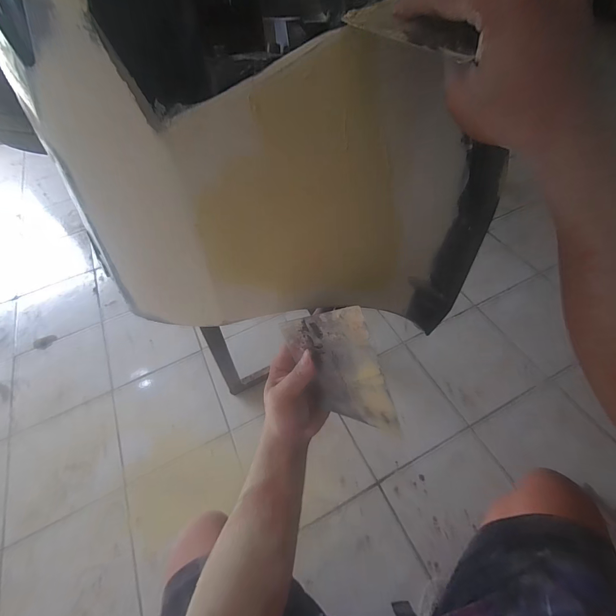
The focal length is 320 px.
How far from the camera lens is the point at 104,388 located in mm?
1041

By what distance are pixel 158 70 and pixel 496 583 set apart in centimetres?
68.4

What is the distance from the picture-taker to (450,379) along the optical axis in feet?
3.267

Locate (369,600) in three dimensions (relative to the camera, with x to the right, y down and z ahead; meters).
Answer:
(0.132, 0.624, 0.690)

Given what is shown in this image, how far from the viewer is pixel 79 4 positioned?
179 mm

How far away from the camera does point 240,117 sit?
0.746ft

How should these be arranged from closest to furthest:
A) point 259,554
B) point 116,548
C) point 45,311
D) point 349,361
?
point 349,361
point 259,554
point 116,548
point 45,311

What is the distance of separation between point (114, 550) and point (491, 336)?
47.19 inches

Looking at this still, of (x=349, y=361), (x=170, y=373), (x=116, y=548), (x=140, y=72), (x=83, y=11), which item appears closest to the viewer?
(x=83, y=11)

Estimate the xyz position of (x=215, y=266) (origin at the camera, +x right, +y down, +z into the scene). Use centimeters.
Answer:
(-7.8, -3.5, 27.3)

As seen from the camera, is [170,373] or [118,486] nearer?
[118,486]

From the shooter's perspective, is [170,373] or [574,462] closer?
[574,462]

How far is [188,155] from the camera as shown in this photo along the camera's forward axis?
22.3cm

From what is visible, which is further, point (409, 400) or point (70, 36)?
point (409, 400)

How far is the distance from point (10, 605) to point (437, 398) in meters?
1.136

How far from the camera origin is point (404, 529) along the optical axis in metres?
0.765

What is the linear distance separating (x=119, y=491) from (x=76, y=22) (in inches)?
39.11

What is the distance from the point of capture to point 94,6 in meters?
0.184

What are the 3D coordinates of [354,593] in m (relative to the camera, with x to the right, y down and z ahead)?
(0.102, 0.619, 0.700)

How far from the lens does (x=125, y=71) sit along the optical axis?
19.6 centimetres

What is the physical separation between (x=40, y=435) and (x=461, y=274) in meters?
1.208

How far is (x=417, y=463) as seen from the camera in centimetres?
85.2

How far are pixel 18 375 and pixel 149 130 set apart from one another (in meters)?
1.252
